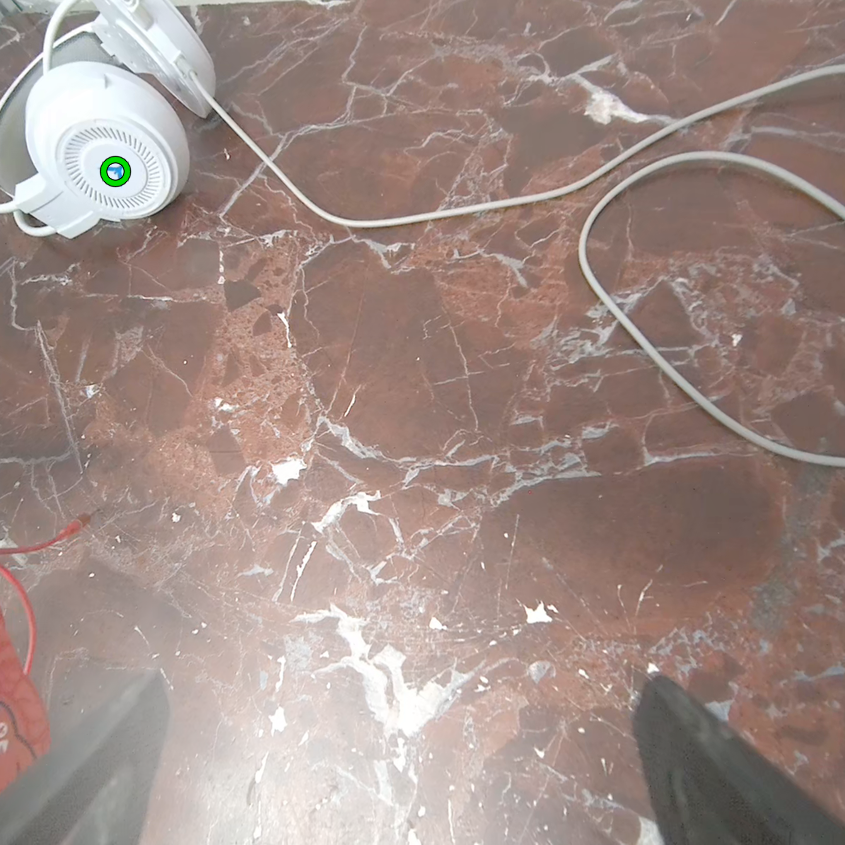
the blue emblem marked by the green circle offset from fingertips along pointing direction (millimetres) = 309
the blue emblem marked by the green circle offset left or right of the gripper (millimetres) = 188 to the left
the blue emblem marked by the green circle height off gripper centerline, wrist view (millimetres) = 85 up
